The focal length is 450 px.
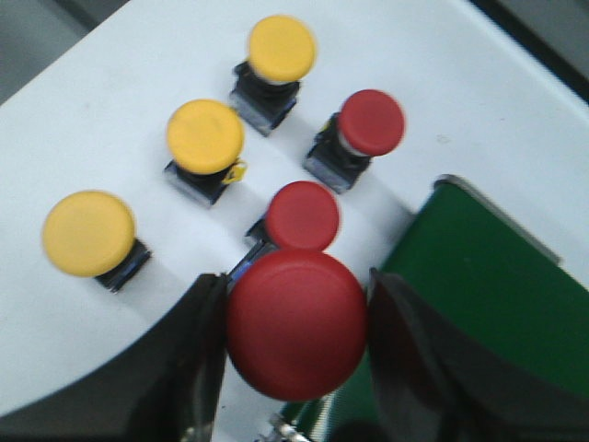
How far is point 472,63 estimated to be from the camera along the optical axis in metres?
0.365

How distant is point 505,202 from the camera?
34.0cm

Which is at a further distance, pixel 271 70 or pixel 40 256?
pixel 40 256

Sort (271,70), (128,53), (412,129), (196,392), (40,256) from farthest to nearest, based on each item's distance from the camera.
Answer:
(412,129)
(128,53)
(40,256)
(271,70)
(196,392)

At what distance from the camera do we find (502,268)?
0.245 m

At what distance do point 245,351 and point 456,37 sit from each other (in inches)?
13.35

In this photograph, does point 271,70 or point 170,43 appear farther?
point 170,43

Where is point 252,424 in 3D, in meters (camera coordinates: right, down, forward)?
(-0.025, 0.130, 0.264)

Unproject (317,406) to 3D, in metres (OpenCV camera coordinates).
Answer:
(0.010, 0.094, 0.207)

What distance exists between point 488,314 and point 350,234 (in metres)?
0.101

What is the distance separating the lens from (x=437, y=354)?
80 mm

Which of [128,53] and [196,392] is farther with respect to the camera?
[128,53]

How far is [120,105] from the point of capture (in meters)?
0.294

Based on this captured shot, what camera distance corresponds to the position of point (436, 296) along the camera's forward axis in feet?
0.767

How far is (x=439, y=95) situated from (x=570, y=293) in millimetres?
171

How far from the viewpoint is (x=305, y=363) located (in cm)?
10.8

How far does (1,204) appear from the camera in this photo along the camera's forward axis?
0.264m

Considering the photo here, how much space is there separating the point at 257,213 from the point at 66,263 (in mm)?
126

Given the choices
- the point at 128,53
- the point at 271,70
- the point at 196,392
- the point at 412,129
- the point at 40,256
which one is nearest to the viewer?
the point at 196,392

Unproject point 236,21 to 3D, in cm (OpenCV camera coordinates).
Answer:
(-4.3, -12.9, 32.7)

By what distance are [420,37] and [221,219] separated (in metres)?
0.215

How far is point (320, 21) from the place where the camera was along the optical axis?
344mm

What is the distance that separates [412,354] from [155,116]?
0.254 m
